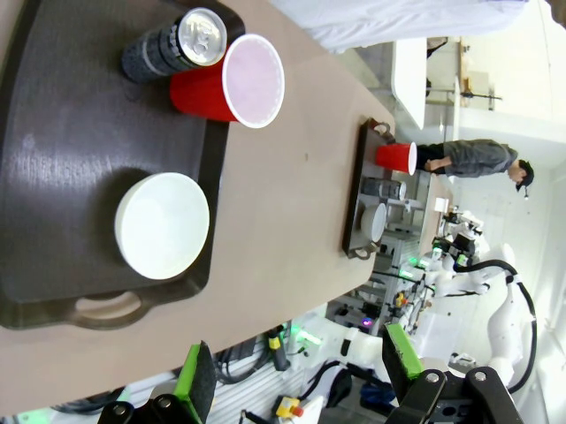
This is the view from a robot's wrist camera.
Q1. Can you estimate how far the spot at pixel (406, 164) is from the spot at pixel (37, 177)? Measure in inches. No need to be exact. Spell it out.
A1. thirty-eight inches

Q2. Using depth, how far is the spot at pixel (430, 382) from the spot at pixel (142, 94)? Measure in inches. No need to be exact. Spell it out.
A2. fifteen inches

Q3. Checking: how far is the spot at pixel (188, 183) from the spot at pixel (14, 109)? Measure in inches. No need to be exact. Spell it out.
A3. eight inches

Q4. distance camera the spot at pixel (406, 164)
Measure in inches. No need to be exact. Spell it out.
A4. thirty-eight inches

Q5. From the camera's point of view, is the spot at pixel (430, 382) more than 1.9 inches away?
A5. yes

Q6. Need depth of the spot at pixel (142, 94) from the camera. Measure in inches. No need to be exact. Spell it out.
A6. thirteen inches

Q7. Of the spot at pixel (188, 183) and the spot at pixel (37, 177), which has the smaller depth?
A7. the spot at pixel (37, 177)

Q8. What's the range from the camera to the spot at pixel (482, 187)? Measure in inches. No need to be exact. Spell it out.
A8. one hundred seventy-three inches

